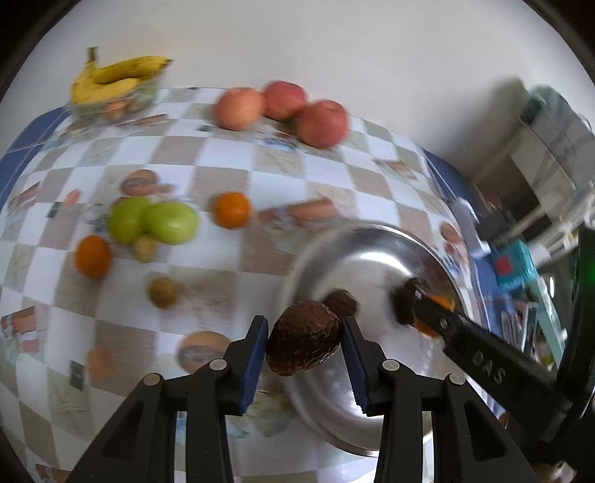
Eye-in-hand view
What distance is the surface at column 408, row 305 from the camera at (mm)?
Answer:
approx. 220 millimetres
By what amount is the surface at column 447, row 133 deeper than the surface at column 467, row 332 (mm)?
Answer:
approx. 344 millimetres
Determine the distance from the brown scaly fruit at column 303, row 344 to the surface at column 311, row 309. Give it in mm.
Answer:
approx. 18 millimetres
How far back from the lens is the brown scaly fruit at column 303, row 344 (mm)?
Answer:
approx. 107 millimetres
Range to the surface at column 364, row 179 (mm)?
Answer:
approx. 303 millimetres
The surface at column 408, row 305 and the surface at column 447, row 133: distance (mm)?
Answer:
approx. 493 millimetres
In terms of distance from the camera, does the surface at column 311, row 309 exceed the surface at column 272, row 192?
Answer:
nope
